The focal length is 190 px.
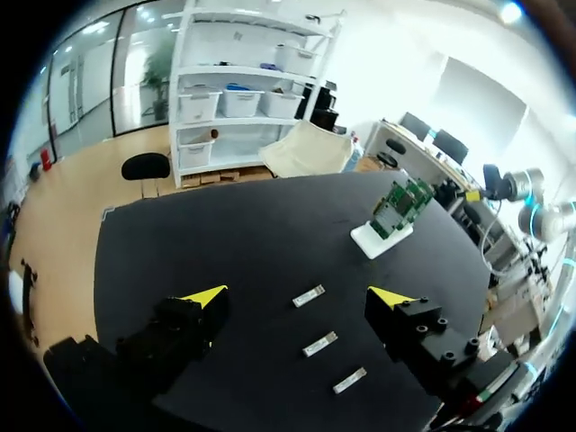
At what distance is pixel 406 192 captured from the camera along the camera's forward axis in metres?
0.31

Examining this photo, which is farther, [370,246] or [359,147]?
[359,147]

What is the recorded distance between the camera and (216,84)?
1.27 m

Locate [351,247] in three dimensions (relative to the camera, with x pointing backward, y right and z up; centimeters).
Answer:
(-38.6, 11.5, -5.8)

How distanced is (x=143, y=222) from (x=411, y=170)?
3.51m

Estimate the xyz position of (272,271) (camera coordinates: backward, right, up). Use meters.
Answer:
(-0.300, -0.040, -0.083)

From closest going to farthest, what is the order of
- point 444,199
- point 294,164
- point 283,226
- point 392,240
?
point 283,226
point 392,240
point 294,164
point 444,199

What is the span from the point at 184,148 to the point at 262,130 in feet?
3.12

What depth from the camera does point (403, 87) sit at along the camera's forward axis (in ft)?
7.08

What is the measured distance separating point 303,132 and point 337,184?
0.99 metres

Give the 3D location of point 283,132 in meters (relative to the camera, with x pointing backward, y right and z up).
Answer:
(-1.979, -0.156, 0.989)

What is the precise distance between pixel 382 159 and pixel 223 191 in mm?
2232

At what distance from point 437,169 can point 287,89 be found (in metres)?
2.53

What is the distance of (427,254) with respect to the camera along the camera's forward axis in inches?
17.36

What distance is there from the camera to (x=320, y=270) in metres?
0.33

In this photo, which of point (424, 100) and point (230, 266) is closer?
point (230, 266)

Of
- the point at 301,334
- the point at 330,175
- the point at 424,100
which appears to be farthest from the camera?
the point at 424,100

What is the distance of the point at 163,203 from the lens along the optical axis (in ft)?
1.06

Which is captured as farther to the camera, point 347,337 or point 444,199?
point 444,199

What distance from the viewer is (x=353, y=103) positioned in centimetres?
216.6

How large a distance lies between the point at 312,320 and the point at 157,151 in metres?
2.45

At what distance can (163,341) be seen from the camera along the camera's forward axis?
45 millimetres

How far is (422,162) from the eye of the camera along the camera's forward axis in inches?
100.69
